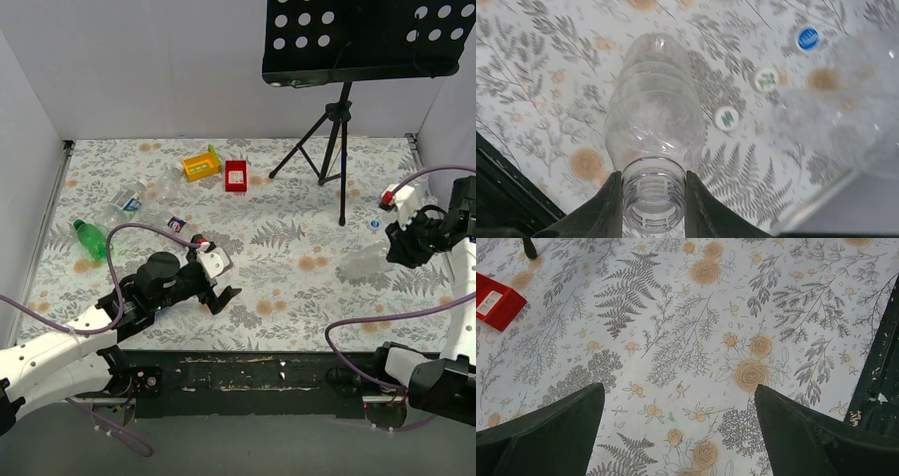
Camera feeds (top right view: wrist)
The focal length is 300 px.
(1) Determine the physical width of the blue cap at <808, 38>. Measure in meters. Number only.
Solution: 0.027
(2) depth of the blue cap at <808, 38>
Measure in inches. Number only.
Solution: 13.0
